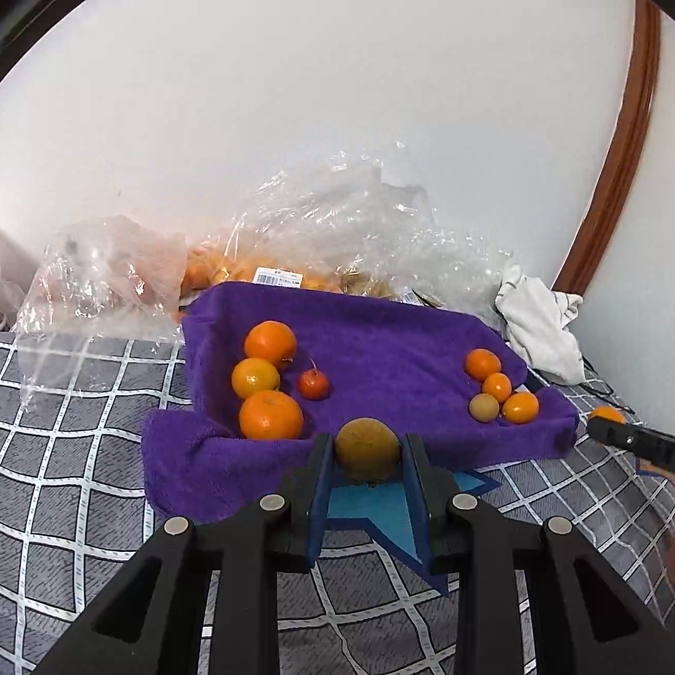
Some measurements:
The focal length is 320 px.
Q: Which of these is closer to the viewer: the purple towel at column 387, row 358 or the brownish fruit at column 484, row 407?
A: The brownish fruit, by the look of it.
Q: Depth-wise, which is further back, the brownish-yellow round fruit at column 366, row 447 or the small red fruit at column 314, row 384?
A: It's the small red fruit.
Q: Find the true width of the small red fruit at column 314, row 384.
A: It's about 2.5 centimeters across.
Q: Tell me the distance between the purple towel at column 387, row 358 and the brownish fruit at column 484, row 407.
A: 11.1 centimeters
